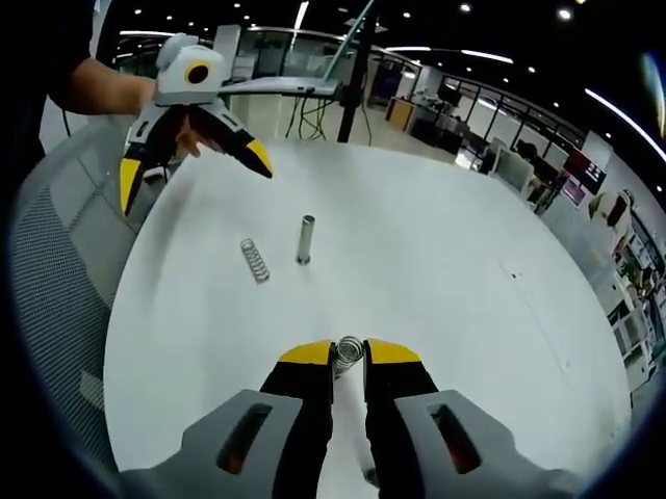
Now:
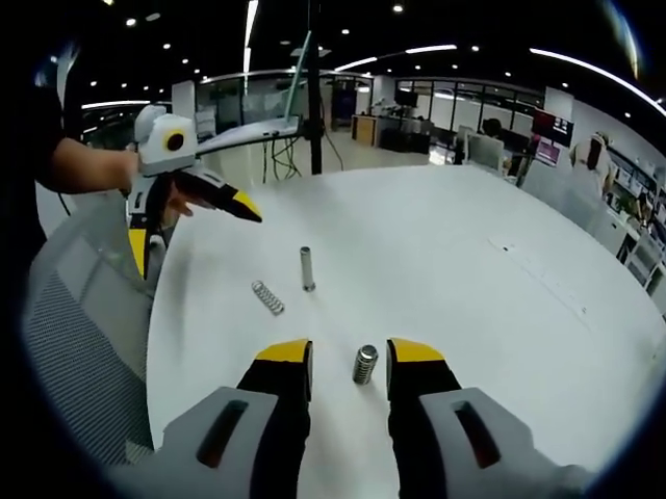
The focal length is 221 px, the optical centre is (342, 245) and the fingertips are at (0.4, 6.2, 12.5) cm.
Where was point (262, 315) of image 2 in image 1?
[245, 278]
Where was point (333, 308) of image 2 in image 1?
[323, 289]
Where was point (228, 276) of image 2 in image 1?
[220, 225]
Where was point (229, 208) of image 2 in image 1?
[240, 156]
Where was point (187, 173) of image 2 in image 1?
[204, 110]
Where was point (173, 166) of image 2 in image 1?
[190, 100]
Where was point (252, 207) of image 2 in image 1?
[264, 160]
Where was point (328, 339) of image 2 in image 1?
[310, 319]
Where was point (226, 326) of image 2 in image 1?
[203, 281]
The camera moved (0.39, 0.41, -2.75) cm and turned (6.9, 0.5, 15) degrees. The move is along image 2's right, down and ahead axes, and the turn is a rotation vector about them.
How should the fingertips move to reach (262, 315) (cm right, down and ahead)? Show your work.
Same point in image 1: (245, 278)
Lens distortion: too large to triangulate
Depth by eye ≈ 22.7 cm
Right of the camera ≈ -8.9 cm
Down from the camera ≈ 7.8 cm
Offset = (right, down, depth) - fingertips = (-8.9, 7.8, 22.7) - (0.4, 6.2, 12.5) = (-9.3, 1.6, 10.2) cm
If I closed now, would that point be between the fingertips? no
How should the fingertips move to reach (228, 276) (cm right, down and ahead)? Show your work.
Same point in image 1: (220, 225)
Lens distortion: too large to triangulate
Depth by eye ≈ 27.5 cm
Right of the camera ≈ -15.8 cm
Down from the camera ≈ 4.2 cm
Offset = (right, down, depth) - fingertips = (-15.8, 4.2, 27.5) - (0.4, 6.2, 12.5) = (-16.2, -2.0, 15.0) cm
If I closed now, would that point be between the fingertips? no
